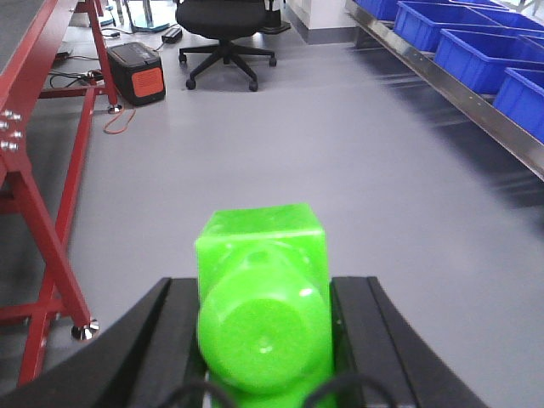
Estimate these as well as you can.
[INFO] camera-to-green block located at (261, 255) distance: 0.10 m
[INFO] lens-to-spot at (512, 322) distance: 1.37 m
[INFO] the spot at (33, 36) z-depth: 1.09 m
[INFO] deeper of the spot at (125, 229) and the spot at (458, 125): the spot at (458, 125)
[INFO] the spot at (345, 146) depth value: 2.09 m
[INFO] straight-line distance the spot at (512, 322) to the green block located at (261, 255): 1.57 m
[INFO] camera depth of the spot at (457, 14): 2.41 m
